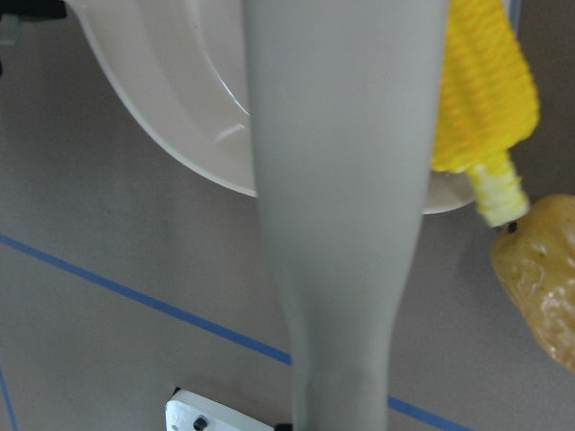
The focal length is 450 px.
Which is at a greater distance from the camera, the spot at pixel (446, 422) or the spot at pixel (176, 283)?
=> The spot at pixel (176, 283) is farther.
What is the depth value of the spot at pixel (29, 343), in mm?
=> Close to 480mm.
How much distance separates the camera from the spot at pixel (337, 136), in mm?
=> It's about 111mm away.
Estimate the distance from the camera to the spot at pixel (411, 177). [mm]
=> The camera is 119mm from the spot at pixel (411, 177).
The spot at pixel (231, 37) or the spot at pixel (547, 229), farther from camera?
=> The spot at pixel (231, 37) is further.
